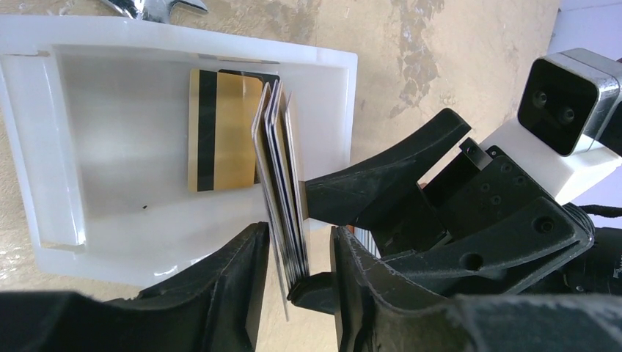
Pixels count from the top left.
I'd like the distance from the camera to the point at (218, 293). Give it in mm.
~76 millimetres

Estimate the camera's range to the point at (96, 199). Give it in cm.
~20 centimetres

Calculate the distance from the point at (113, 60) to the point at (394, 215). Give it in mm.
~200 millimetres

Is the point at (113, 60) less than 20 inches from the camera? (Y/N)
Y

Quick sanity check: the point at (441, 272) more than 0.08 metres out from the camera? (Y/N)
Y

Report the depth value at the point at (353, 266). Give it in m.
~0.09 metres

